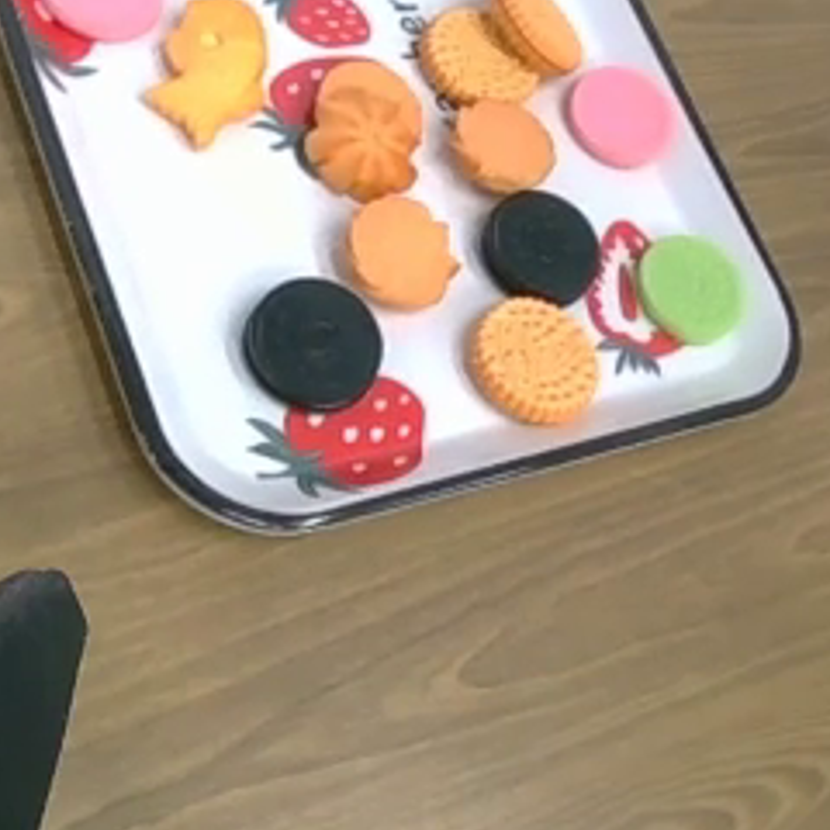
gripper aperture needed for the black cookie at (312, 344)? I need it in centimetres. 4.5
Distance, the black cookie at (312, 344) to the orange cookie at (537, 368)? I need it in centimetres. 8.2
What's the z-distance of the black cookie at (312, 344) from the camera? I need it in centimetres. 44.7
